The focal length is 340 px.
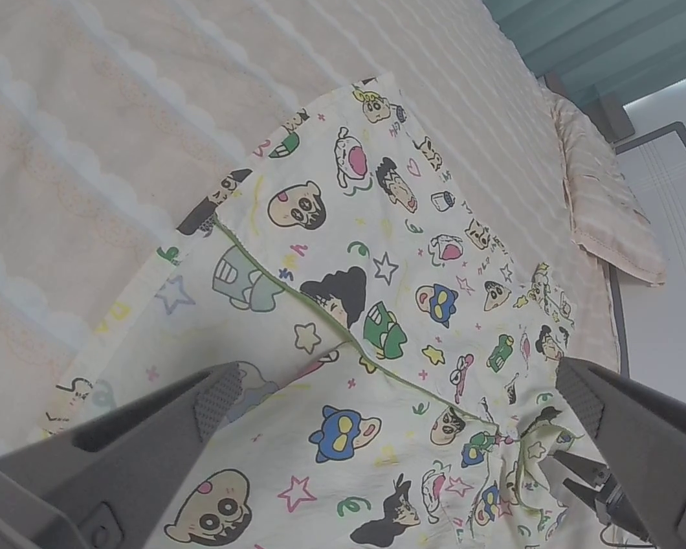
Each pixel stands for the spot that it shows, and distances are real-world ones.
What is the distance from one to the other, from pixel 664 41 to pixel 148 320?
6.261 feet

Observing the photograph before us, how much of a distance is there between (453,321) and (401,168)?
170 millimetres

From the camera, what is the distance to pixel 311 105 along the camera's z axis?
0.274 m

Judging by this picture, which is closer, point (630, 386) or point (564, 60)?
point (630, 386)

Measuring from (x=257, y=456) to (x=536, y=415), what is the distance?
363 mm

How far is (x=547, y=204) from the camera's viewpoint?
62.6cm

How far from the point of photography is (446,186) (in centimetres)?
37.2

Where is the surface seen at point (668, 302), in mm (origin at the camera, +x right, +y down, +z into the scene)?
(918, 132, 702)

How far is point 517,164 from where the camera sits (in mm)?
568

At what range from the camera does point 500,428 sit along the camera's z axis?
34.0 cm

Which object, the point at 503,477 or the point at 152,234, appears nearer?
the point at 152,234

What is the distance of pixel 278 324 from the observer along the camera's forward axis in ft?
0.746

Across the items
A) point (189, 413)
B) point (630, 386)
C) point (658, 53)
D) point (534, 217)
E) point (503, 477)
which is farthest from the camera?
point (658, 53)

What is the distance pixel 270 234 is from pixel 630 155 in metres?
1.477

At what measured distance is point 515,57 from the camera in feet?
2.820

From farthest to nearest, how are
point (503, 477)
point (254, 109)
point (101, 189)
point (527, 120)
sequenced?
point (527, 120)
point (503, 477)
point (254, 109)
point (101, 189)

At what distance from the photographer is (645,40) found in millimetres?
846

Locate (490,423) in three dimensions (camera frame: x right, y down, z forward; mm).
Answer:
(150, 164, 329)

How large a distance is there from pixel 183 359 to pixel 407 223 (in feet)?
0.740

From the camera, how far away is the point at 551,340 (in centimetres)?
45.3

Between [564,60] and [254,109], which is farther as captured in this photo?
[564,60]

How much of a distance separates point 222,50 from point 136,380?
0.797 ft

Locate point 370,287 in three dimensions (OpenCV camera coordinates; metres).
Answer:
(0.021, 0.010, 0.266)
